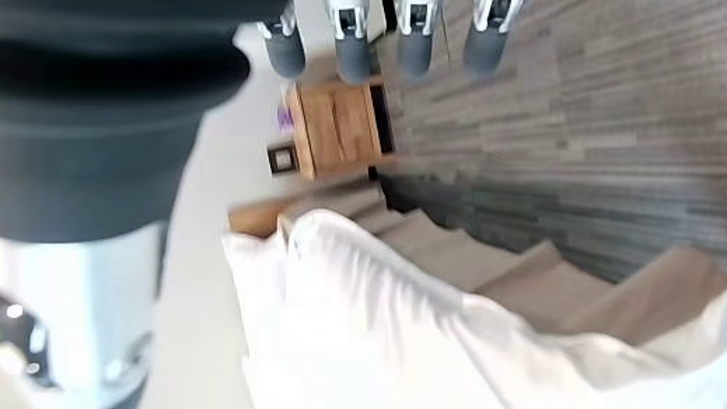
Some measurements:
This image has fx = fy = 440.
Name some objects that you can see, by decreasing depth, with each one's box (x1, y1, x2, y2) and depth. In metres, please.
small dark picture frame: [268, 143, 298, 175], 2.130 m
wooden nightstand: [287, 77, 394, 179], 1.897 m

